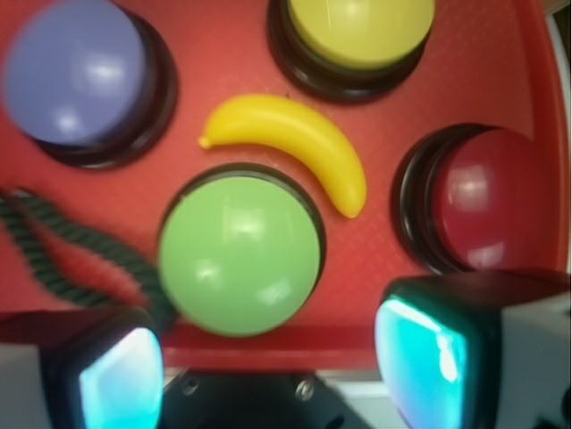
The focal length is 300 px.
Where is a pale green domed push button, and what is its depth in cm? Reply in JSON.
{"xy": [243, 245], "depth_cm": 12.8}
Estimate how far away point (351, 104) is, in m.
0.162
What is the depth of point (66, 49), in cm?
12.2
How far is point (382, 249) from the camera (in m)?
0.167
